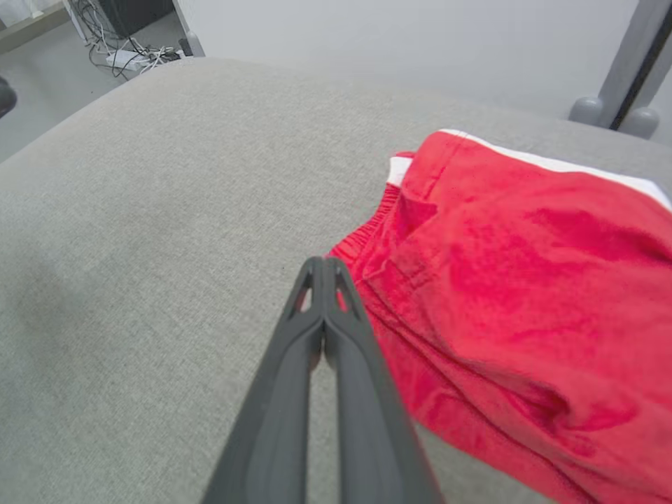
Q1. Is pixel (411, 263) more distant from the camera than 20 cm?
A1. Nope.

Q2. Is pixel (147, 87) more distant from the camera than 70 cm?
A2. Nope.

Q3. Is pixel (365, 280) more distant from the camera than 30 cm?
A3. Nope.

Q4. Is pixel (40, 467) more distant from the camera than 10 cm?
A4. Yep.

